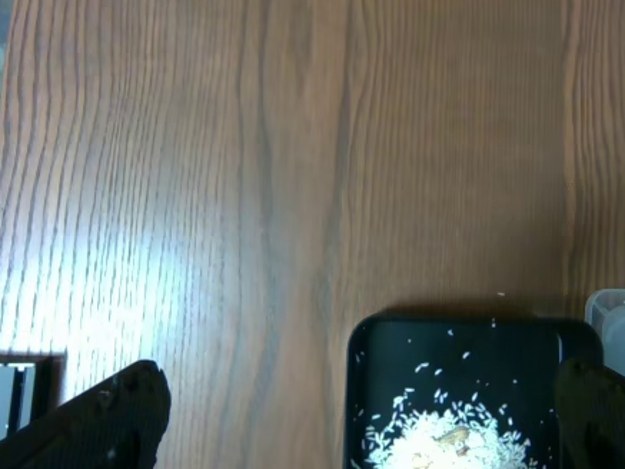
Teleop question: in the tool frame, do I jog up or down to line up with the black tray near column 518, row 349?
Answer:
Down.
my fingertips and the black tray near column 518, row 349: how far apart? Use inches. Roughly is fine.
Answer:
Roughly 12 inches.
